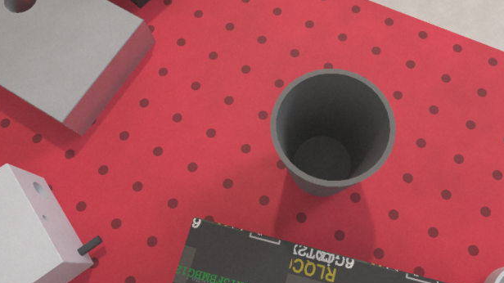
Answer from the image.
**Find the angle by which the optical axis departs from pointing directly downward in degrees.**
18 deg.

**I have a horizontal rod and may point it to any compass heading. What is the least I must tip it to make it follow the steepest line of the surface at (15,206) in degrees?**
0 deg.

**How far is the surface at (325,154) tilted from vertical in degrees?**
90 deg.

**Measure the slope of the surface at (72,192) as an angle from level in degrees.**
0 deg.

